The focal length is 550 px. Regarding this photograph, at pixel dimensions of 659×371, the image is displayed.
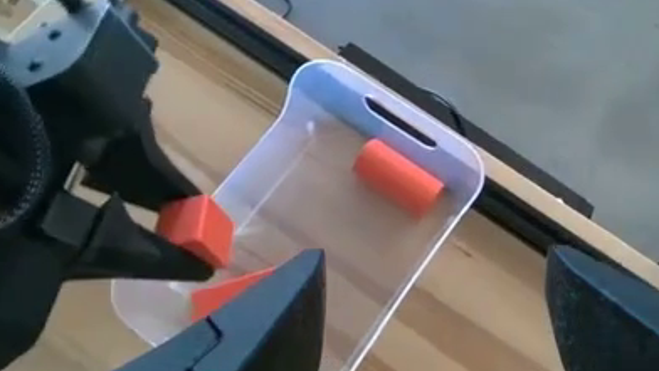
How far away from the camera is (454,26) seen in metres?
1.55

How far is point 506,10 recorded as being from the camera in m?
1.56

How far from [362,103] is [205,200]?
0.13 m

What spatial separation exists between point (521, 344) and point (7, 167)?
315mm

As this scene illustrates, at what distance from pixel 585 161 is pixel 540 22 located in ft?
1.50

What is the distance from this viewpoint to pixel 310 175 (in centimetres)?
42.0

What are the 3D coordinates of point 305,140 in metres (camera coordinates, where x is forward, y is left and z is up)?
(0.431, 0.018, 0.036)

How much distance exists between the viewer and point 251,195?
1.368 feet

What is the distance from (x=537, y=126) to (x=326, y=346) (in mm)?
1214

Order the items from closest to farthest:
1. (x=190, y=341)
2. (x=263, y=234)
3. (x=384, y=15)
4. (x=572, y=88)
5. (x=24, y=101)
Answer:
1. (x=190, y=341)
2. (x=24, y=101)
3. (x=263, y=234)
4. (x=572, y=88)
5. (x=384, y=15)

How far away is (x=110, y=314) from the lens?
39.1cm

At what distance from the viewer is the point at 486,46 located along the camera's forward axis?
1.52 m

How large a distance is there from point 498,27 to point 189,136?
132.5 centimetres

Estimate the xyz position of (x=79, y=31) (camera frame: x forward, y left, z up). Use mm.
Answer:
(238, 103, 65)

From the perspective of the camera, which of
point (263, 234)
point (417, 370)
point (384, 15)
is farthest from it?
point (384, 15)

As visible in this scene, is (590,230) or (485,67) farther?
(485,67)

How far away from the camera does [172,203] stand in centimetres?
32.0

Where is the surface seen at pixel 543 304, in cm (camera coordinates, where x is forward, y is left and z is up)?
(37.4, -15.2, -8.5)

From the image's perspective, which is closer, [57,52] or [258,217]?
[57,52]

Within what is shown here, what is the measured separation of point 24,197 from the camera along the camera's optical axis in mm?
234

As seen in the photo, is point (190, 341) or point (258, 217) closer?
point (190, 341)

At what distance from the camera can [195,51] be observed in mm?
469

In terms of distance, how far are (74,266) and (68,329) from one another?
16.9cm
